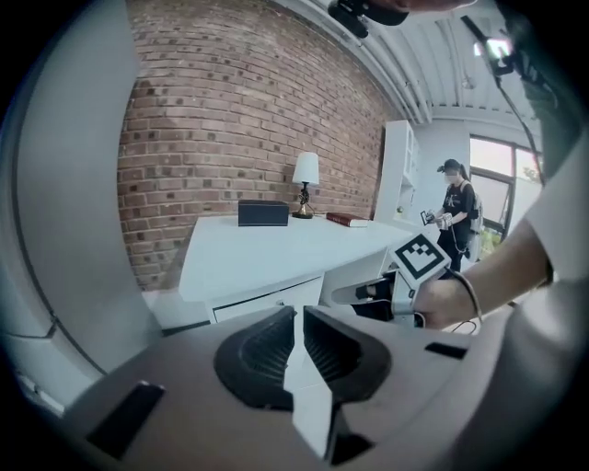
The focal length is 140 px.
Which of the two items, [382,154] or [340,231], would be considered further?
[382,154]

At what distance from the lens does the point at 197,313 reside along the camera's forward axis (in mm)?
711

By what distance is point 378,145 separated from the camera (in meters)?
1.326

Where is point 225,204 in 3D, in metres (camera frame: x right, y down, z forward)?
(-0.374, -0.168, 0.681)

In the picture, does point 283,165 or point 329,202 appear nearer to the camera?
point 283,165

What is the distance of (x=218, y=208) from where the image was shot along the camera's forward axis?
664 mm

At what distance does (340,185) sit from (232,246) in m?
1.068

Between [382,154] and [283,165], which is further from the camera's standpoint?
[382,154]

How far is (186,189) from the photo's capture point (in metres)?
0.547

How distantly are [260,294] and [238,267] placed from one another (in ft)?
0.301

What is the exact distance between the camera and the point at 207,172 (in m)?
0.579

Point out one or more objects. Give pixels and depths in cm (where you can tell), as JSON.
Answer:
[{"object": "person", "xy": [456, 207]}, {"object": "lamp", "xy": [305, 169], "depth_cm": 71.6}]

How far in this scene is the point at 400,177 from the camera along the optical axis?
123.1 centimetres

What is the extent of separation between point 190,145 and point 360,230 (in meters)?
0.932

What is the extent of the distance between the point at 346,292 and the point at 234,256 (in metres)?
0.243

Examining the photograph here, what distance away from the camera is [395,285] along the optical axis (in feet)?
0.519

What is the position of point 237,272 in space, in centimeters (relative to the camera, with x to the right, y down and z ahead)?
(-10.7, 6.6, 23.9)

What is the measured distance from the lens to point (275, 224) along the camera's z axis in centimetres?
57.1
